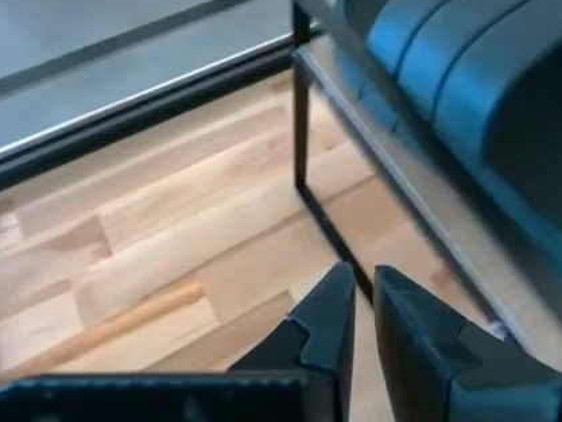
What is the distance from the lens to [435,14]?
6.49 inches

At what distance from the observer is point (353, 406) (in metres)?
0.289

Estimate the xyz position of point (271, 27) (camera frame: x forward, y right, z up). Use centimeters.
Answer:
(167.6, -3.3, 70.3)

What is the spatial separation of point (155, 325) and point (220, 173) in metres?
0.131

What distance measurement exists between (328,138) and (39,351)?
0.272 meters

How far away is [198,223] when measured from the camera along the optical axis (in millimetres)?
354

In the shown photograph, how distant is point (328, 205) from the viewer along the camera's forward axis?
1.168 feet

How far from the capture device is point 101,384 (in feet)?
0.119

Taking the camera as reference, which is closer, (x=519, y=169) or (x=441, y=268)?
(x=519, y=169)

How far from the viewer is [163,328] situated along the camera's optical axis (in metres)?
0.320

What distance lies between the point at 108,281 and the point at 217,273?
8.0cm

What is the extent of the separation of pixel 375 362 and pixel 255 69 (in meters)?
0.275

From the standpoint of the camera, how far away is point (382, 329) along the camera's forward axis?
0.089 m

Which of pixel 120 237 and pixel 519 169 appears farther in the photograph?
pixel 120 237

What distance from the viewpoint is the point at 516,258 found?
0.162 metres

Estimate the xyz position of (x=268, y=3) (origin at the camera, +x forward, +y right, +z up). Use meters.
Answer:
(1.742, -0.046, 0.829)

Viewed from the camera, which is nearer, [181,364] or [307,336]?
[307,336]

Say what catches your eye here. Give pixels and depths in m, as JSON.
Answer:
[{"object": "shelved black slide", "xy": [497, 81], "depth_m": 0.143}]
